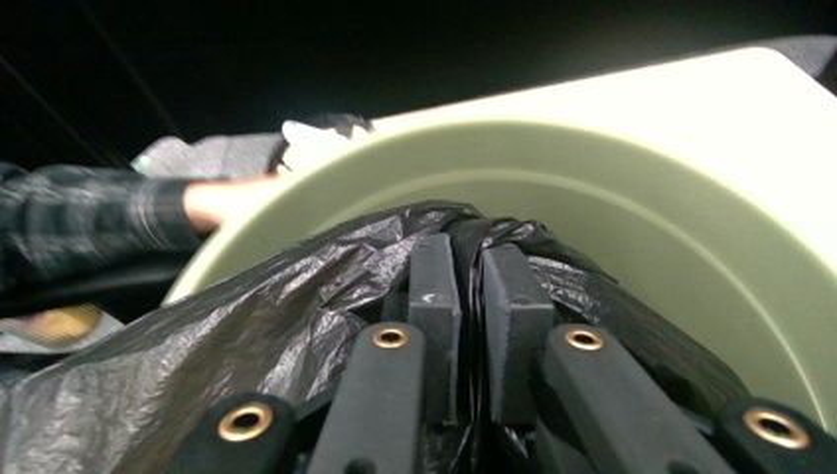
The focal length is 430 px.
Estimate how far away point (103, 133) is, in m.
1.154
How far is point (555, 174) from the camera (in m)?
0.196
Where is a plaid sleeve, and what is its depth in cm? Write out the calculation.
Pixel: (87, 218)
Edges: (81, 169), (101, 268)
Size in pixels = √((101 - 81)² + (268 - 169)²) = 101 px
Actual size ≈ 9.4 cm
Depth = focal length · actual size / size in pixels = 430 · 9.4 / 101 = 40.0 cm
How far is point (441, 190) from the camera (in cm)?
21.2
